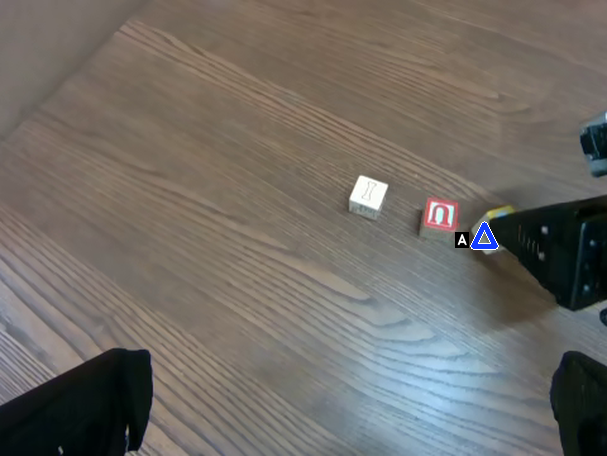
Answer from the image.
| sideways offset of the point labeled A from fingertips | Right: 14.0 cm. |
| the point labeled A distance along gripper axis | 27.8 cm. |
